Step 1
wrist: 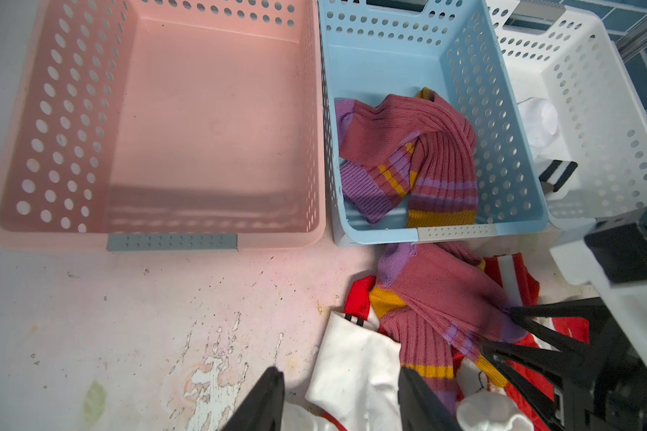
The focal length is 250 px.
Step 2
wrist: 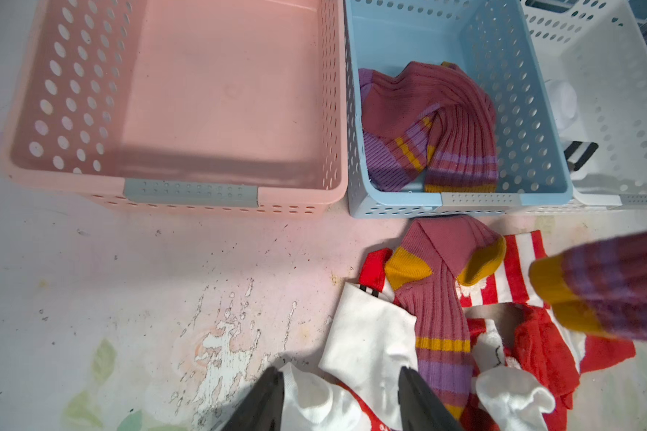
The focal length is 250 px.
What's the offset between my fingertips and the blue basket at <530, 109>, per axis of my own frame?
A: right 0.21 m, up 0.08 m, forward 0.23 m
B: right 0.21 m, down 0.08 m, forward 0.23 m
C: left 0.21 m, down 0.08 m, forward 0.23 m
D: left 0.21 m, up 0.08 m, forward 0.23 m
A: right 0.21 m, up 0.08 m, forward 0.23 m

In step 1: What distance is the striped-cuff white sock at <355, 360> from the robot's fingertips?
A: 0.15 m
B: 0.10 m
A: 0.15 m

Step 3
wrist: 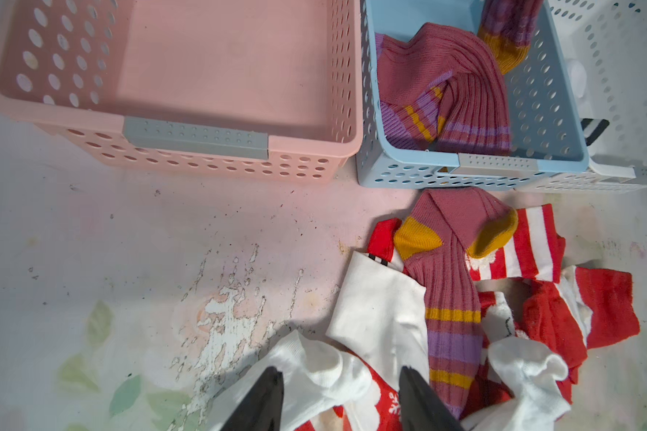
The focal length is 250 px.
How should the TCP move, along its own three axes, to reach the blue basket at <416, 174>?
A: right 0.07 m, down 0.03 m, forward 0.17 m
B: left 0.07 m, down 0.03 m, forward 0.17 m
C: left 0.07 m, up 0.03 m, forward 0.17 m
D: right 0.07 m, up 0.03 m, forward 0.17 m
D: right 0.07 m, up 0.03 m, forward 0.17 m

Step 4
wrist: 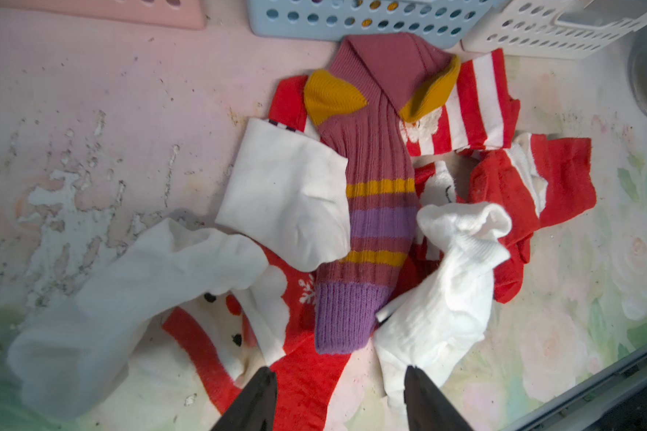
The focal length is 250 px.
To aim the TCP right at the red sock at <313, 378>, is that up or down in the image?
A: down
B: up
A: down

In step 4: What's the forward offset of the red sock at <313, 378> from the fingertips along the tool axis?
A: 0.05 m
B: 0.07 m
A: 0.05 m

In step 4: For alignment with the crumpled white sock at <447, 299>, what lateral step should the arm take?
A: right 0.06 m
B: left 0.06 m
A: right 0.06 m

